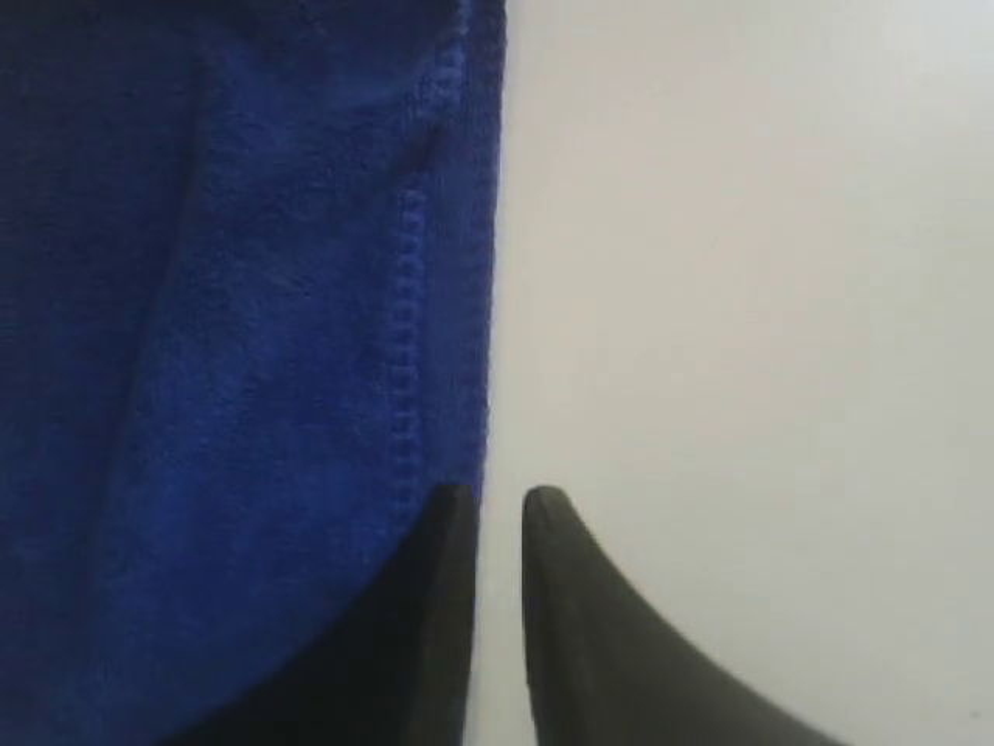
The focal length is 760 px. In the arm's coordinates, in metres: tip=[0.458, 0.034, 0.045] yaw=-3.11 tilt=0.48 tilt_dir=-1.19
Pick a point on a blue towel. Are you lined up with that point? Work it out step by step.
Blue towel: pixel (246, 185)
Where the gripper would land: (521, 512)
Gap right in the image ≈ -0.057 m
Gap up in the image ≈ 0.066 m
Image right, in the arm's axes = (cos(yaw), sin(yaw)) = (cos(-3.11), sin(-3.11)) = (-1.000, -0.032)
Image up, in the arm's axes = (-sin(yaw), cos(yaw)) = (0.032, -1.000)
Move = gap right × image right + gap up × image up = -0.057 × (-1.000, -0.032) + 0.066 × (0.032, -1.000) = (0.059, -0.064) m
Goal = tip + move = (0.458, 0.034) + (0.059, -0.064) = (0.517, -0.030) m
Length of the move = √(0.059² + (-0.064)²) = 0.087 m
Lined up (within 0.02 m)? 0.087 ≥ 0.02, so no
